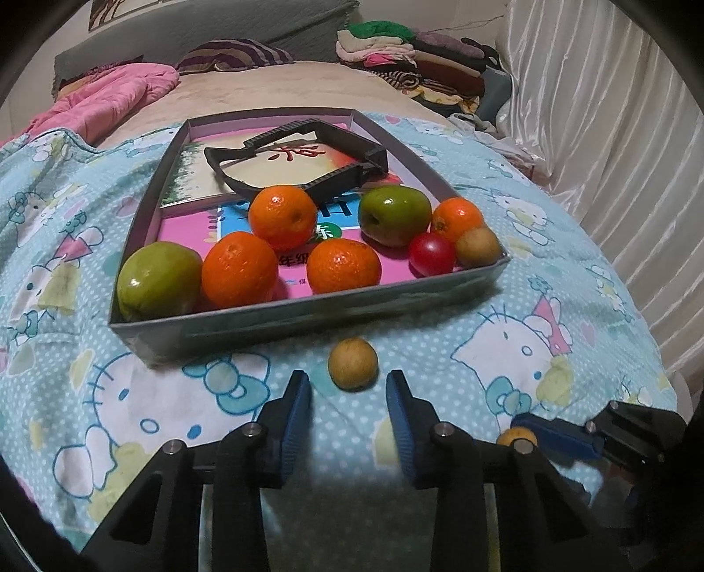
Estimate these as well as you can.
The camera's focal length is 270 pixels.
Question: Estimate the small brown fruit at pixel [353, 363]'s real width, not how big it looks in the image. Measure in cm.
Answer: 2.3cm.

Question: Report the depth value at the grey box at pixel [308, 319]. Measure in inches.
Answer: 4.7in.

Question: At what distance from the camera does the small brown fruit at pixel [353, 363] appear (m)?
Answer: 0.116m.

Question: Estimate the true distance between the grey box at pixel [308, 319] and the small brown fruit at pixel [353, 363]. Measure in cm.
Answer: 2.8cm.

